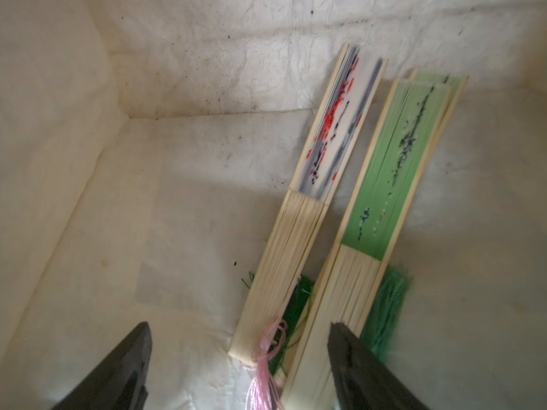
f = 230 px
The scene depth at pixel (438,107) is 6.3in.
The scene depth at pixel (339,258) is 5.6in.
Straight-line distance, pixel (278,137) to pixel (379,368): 6.4in.
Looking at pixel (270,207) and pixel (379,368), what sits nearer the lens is pixel (379,368).
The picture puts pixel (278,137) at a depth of 7.8in.
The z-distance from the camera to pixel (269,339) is 5.6in.
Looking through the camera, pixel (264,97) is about 8.3in away.
